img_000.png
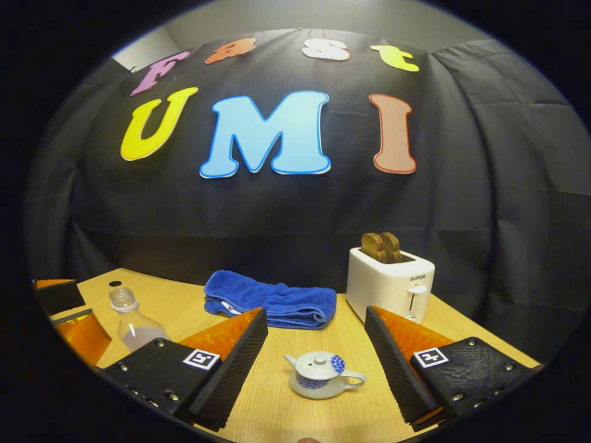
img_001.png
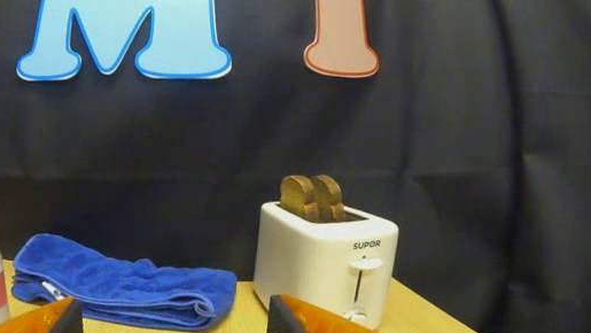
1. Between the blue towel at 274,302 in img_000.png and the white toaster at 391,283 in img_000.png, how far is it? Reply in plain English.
From the white toaster at 391,283 in img_000.png to the blue towel at 274,302 in img_000.png it is 10.7 inches.
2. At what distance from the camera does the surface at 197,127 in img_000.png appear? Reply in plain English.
In camera coordinates, the surface at 197,127 in img_000.png has a depth of 18.9 inches.
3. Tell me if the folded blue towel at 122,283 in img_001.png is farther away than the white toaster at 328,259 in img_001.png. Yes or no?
Yes
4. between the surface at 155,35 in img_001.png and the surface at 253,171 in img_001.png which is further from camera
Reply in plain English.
Seen from the camera, of the surface at 155,35 in img_001.png and the surface at 253,171 in img_001.png the further one is the surface at 253,171 in img_001.png.
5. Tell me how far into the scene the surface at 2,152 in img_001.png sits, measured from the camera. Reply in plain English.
Judging by eye, the surface at 2,152 in img_001.png is 17.5 inches from the camera.
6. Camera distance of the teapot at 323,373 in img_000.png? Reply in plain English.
The teapot at 323,373 in img_000.png has a depth from the camera of 6.2 inches.
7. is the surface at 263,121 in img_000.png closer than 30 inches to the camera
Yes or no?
Yes
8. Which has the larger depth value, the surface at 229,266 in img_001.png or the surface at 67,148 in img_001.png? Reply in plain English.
Out of the surface at 229,266 in img_001.png and the surface at 67,148 in img_001.png, the one further from the camera is the surface at 229,266 in img_001.png.
